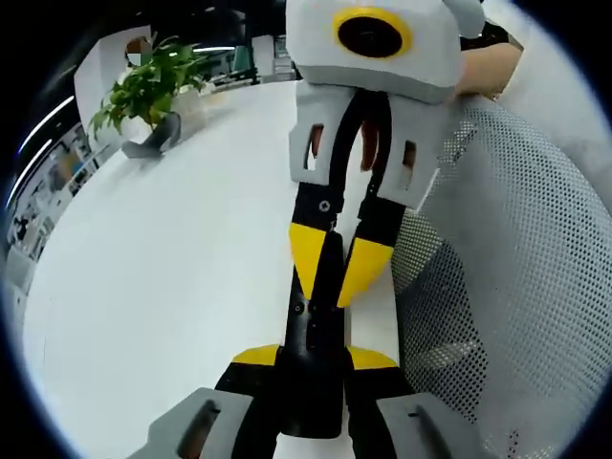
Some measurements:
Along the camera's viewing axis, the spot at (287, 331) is 0.115 m out.
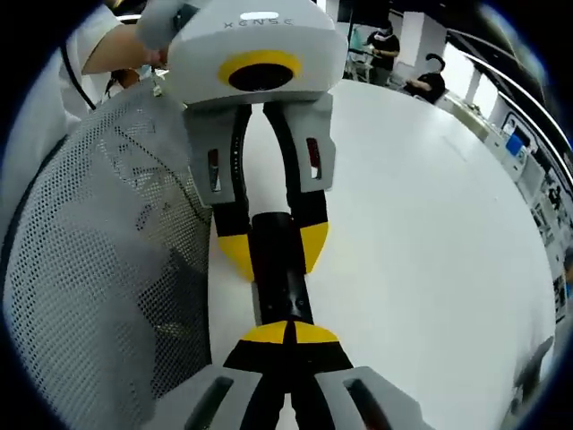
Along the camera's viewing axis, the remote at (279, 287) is 0.132 m out.
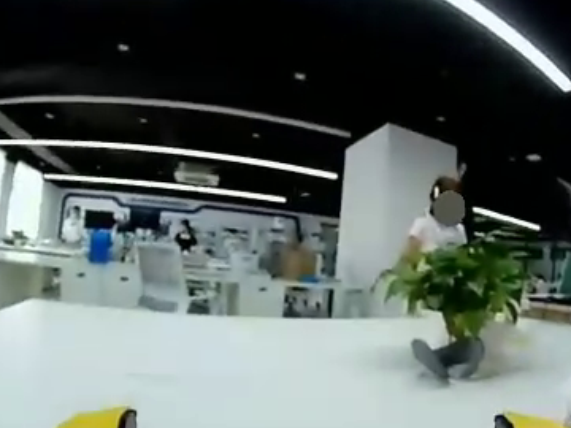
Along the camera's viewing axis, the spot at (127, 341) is 0.684 m out.
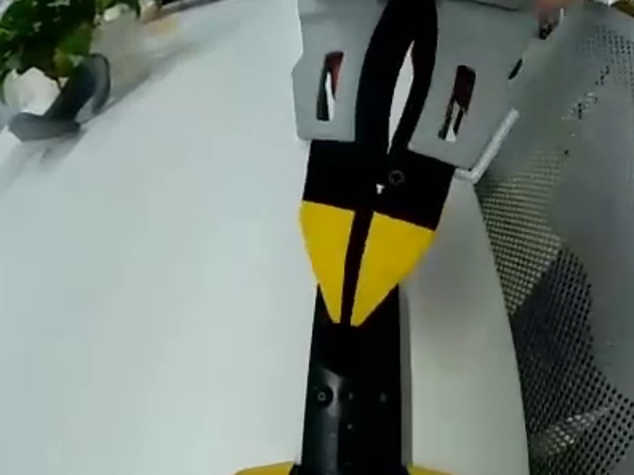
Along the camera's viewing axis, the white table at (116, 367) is 0.149 m out.
